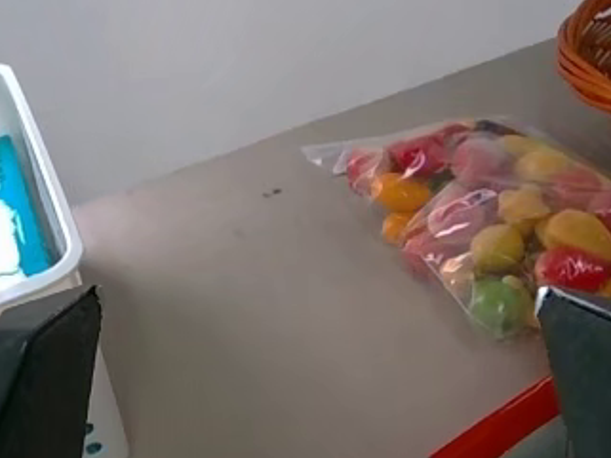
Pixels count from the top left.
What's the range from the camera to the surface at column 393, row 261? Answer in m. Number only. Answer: 0.460
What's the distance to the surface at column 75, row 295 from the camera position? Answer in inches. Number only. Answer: 3.8
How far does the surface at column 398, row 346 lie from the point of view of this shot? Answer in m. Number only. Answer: 0.401
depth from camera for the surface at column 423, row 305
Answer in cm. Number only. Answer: 42.5
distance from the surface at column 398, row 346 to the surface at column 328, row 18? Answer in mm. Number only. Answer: 379
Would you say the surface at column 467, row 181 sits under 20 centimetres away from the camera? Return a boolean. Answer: False
